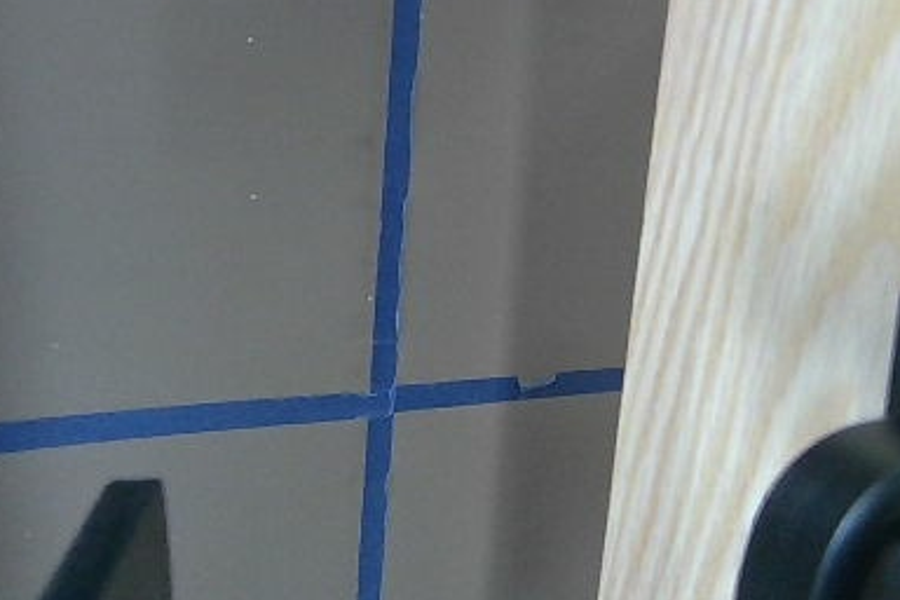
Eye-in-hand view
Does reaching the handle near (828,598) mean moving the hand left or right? Right
